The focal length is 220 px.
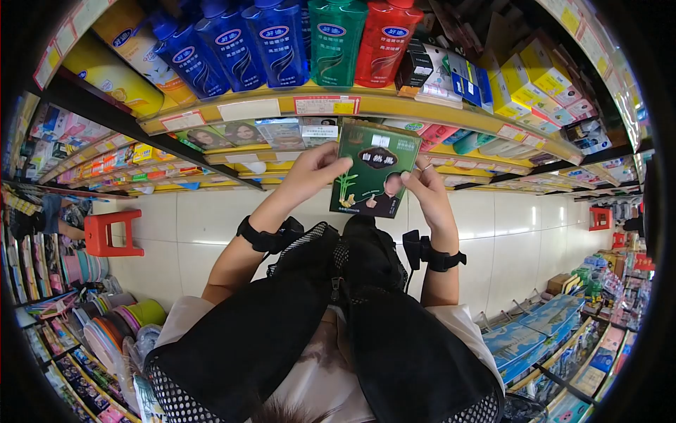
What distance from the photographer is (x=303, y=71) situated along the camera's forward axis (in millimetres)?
244

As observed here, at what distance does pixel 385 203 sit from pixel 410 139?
0.098 meters

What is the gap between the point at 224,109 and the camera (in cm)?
27.3

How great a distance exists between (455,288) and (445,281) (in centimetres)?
2.6

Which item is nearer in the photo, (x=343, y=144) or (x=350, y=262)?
(x=343, y=144)

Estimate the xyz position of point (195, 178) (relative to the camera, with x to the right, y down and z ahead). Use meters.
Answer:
(-0.576, -0.132, 0.790)

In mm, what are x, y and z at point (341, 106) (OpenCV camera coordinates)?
(15, -149, 291)

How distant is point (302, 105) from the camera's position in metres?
0.285

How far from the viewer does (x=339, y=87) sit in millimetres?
268

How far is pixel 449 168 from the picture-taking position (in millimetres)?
813

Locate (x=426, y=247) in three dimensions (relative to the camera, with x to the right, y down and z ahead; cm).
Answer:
(15.4, 6.1, 32.1)

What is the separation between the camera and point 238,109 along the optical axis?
279mm

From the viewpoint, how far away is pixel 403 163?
0.263 meters

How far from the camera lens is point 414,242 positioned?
12.91 inches

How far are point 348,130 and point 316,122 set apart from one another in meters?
0.234

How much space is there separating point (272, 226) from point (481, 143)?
0.529 metres

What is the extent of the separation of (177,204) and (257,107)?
1.330 metres

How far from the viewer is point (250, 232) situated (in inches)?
11.25

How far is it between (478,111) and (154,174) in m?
1.109
